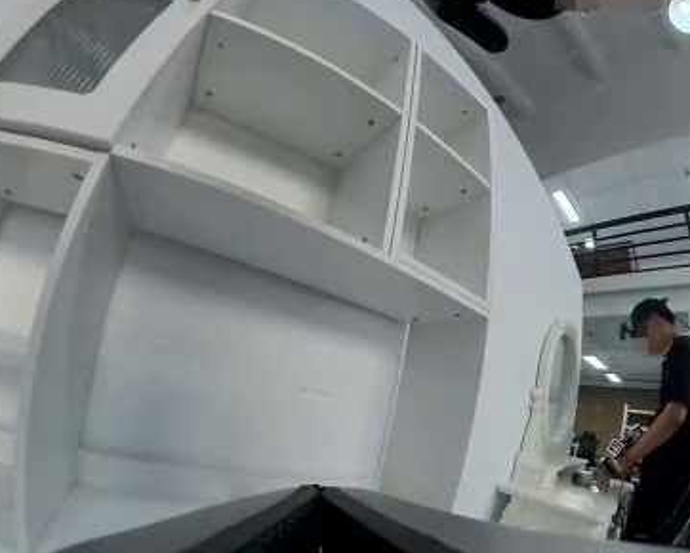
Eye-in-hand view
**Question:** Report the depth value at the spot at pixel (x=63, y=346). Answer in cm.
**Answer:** Approximately 25.1 cm.

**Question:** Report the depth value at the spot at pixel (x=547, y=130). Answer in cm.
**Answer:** Approximately 412.7 cm.

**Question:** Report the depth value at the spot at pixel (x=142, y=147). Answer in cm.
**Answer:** Approximately 37.0 cm.

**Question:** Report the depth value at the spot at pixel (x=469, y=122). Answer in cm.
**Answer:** Approximately 82.4 cm.

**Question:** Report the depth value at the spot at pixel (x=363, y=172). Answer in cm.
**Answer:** Approximately 61.0 cm.

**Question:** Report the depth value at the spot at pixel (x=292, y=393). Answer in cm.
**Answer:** Approximately 57.0 cm.

